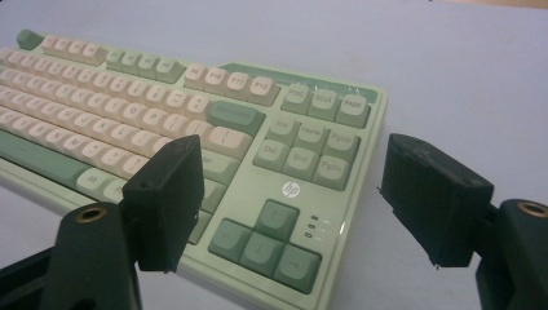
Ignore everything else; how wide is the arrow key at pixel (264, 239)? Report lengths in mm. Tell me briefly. roughly 17 mm
